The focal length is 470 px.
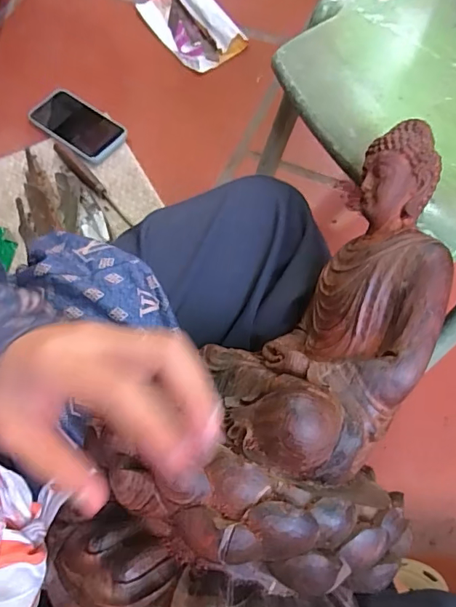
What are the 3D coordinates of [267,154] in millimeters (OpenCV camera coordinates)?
(50, -183, 617)

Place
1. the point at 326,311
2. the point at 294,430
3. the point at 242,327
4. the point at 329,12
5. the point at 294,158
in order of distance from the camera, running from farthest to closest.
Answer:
the point at 294,158 → the point at 329,12 → the point at 242,327 → the point at 326,311 → the point at 294,430

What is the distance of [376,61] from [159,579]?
0.456 metres

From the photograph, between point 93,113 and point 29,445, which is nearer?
point 29,445

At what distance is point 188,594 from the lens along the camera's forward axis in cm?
24.6

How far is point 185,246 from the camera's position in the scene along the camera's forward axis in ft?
1.400

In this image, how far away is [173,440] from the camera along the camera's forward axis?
0.641 feet

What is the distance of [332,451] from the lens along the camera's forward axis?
0.254m

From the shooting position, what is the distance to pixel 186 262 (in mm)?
423

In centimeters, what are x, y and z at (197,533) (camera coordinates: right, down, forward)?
(-1.6, 11.7, 22.8)

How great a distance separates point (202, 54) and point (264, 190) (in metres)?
0.503

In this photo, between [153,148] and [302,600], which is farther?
[153,148]

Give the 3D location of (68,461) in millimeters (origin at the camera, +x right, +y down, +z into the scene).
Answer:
(-74, 74, 213)

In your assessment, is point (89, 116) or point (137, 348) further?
point (89, 116)

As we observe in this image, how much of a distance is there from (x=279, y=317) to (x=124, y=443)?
19.4 centimetres

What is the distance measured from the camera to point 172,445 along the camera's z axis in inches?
7.66

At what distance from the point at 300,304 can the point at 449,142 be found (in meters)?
0.182

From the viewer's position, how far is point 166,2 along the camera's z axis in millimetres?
916

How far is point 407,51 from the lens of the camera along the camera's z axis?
0.459 metres

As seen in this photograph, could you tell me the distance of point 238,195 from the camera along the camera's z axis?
1.472ft

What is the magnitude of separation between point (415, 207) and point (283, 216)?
0.433 feet

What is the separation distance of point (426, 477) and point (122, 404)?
46.0cm

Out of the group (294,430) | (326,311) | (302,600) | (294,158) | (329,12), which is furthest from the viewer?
(294,158)
